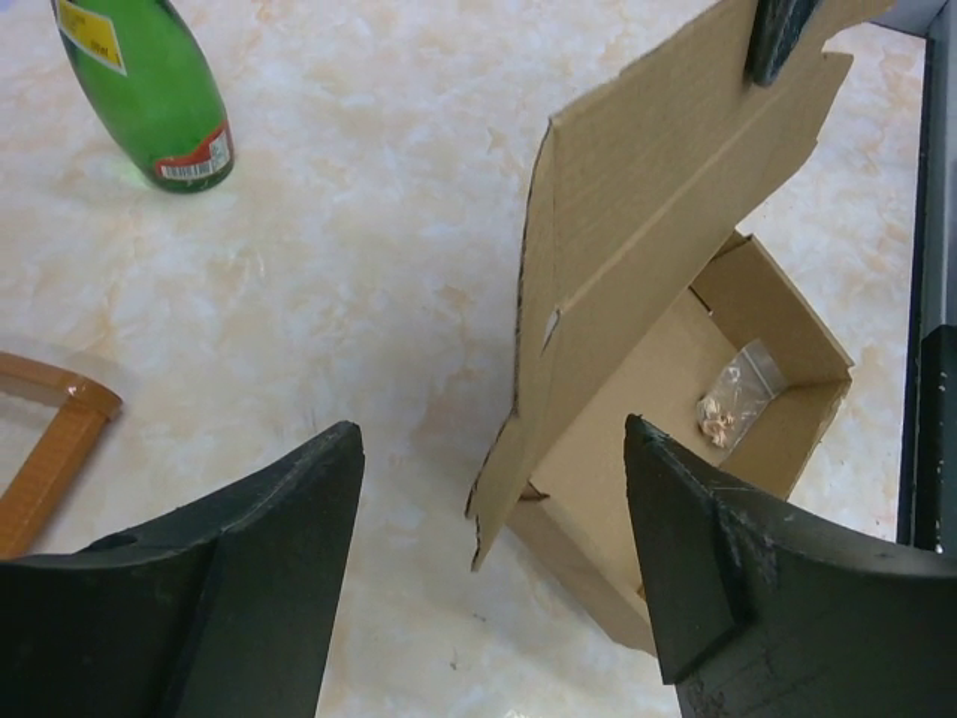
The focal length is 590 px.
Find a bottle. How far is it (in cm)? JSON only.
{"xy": [138, 60], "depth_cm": 30.0}
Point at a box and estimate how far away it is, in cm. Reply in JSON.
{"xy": [643, 292], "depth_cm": 18.6}
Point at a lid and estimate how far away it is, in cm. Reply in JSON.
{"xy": [663, 157], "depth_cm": 14.4}
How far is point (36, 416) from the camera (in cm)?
30.5
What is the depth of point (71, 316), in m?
0.335
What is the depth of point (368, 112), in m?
0.427
